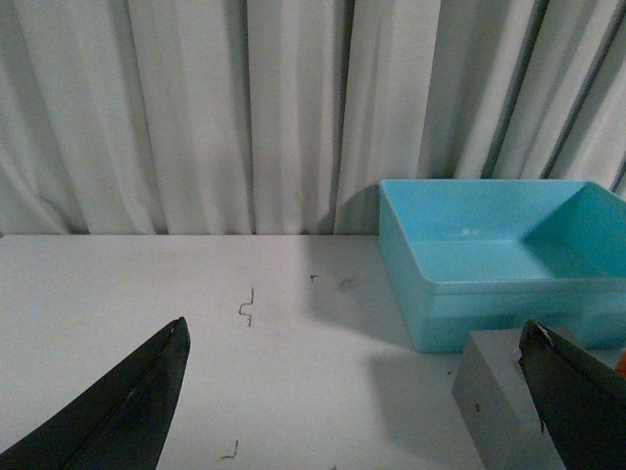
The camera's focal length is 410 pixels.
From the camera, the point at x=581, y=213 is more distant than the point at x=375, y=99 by eighty-nine millimetres.
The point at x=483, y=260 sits five hundred eighty-seven millimetres from the camera.
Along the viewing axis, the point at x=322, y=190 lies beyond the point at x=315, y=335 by one hundred thirty-six millimetres.
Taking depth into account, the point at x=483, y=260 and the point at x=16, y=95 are six hundred sixty-three millimetres apart.
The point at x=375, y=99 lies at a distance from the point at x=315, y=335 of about two hundred ninety-six millimetres.
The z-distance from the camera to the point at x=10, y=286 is five hundred twenty-four millimetres.
